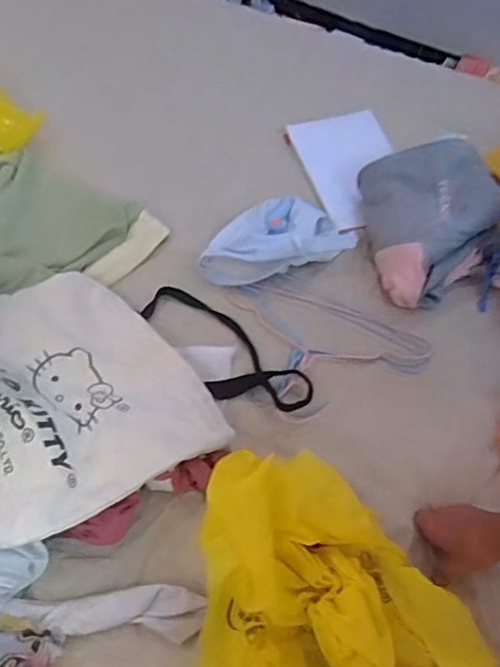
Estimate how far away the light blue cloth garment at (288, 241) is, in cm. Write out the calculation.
Edge pixels: (208, 280), (354, 232)
Actual span: about 20.7 cm
Span in the image = sqrt((354 - 208)^2 + (280 - 232)^2) = 154 px
Focal length: about 550 px
Distance = focal length * actual span / span in the image = 550 * 20.7 / 154 = 73.9 cm
